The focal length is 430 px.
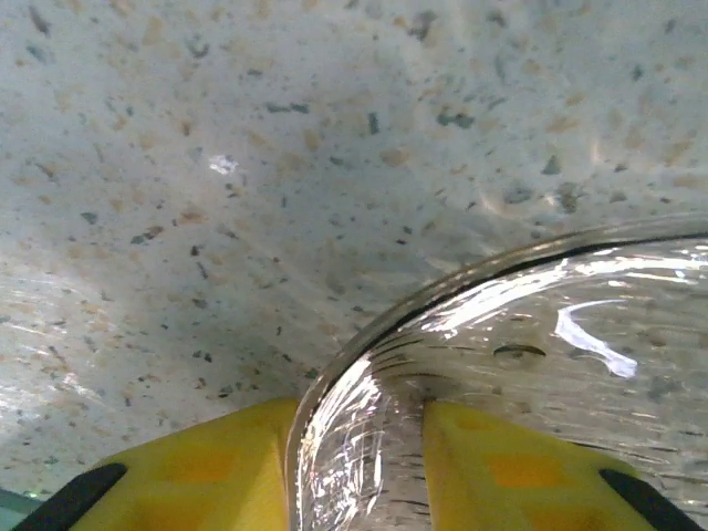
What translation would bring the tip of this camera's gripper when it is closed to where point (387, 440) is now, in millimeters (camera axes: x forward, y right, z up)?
(3, 6, -5)

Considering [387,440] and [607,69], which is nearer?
[607,69]

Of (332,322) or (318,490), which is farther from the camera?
(318,490)

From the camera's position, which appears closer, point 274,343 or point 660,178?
point 660,178

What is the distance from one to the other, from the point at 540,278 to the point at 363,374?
1.50 inches

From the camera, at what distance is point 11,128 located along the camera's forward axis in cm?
6.7

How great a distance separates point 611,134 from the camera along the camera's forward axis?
0.197 feet

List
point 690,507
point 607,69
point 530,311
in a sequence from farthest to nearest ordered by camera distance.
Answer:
point 690,507 → point 530,311 → point 607,69

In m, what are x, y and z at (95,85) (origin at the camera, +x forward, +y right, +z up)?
(0.063, -0.038, 0.026)

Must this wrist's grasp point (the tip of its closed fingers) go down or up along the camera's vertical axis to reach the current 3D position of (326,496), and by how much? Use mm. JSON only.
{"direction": "down", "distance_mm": 22}

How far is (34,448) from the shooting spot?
0.368 feet

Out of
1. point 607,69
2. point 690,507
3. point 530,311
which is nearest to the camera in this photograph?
point 607,69

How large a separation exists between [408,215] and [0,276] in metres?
0.079

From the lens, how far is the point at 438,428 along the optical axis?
76 mm

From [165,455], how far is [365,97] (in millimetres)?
62

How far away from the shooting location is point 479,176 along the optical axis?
2.55 inches

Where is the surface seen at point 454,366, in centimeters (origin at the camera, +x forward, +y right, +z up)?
(8.4, 2.0, -2.0)

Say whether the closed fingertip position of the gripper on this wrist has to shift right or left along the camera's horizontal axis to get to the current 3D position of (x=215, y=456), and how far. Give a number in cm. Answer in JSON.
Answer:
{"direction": "left", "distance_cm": 2.3}

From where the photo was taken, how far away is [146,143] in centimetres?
6.7

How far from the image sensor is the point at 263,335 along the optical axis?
0.085m

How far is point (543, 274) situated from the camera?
2.85 inches

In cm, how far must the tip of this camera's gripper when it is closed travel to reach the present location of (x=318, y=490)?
2.4

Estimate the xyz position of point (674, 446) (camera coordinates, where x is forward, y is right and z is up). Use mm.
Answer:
(90, 68, -38)

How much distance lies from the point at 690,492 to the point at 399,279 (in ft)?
0.286

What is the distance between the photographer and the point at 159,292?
82mm
